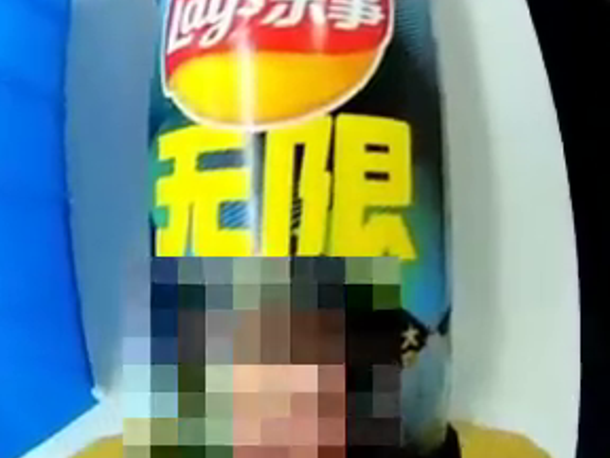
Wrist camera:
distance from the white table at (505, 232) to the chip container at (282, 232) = 86 mm
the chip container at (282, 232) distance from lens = 69 mm
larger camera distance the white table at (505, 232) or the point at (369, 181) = The white table at (505, 232)
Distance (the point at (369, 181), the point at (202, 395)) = 44 mm
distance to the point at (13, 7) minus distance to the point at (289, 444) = 34 mm
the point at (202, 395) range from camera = 68 mm
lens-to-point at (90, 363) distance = 137 mm
